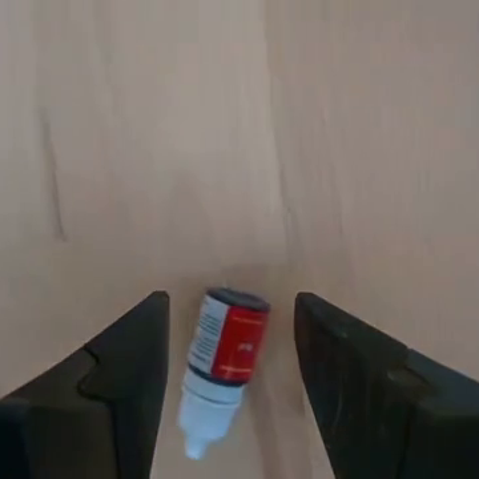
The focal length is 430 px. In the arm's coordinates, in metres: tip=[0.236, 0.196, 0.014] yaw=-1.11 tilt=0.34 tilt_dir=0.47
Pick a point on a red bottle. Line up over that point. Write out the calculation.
Red bottle: at (226, 349)
Spot straight below the gripper: (239, 308)
Error right in the image ~ -0.003 m
Error up in the image ~ -0.011 m
Image right, in the arm's axes = (cos(yaw), sin(yaw)) = (cos(-1.11), sin(-1.11)) = (0.445, -0.896)
Image up, in the arm's axes = (-sin(yaw), cos(yaw)) = (0.896, 0.445)
Move = error right * image right + error up * image up = -0.003 * (0.445, -0.896) + (-0.011) * (0.896, 0.445) = (-0.011, -0.002) m
Target = tip + move = (0.236, 0.196) + (-0.011, -0.002) = (0.225, 0.194) m
Length of the move = sqrt((-0.011)**2 + (-0.002)**2) = 0.011 m
Already lined up (within 0.02 m)? 0.011 < 0.02, so yes
